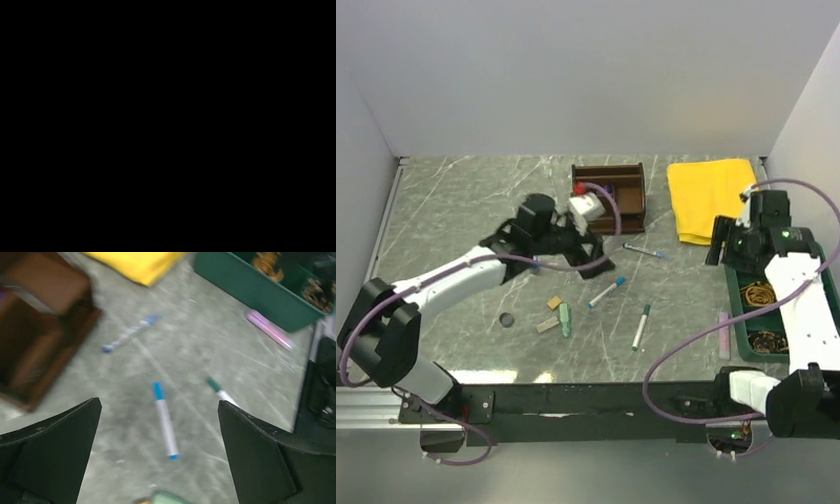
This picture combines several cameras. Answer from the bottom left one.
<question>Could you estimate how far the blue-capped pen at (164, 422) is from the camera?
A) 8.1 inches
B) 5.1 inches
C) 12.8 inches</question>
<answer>C) 12.8 inches</answer>
